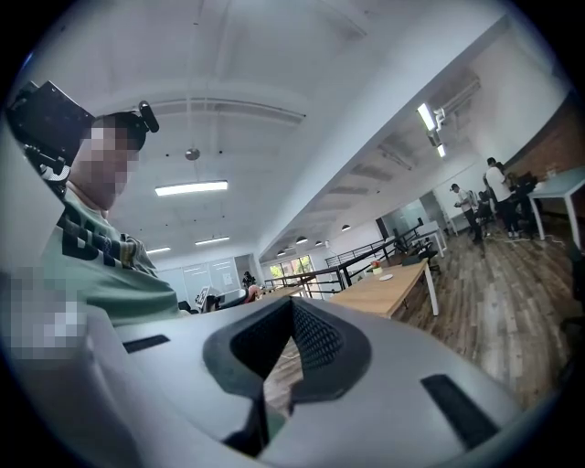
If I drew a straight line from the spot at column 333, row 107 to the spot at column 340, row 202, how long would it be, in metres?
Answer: Around 6.058 m
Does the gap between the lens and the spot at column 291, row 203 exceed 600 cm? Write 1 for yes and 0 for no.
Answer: 0
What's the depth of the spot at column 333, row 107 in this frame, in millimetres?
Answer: Around 1458 mm
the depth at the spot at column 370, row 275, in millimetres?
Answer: Around 1727 mm
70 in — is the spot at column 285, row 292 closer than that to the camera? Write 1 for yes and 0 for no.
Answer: 0
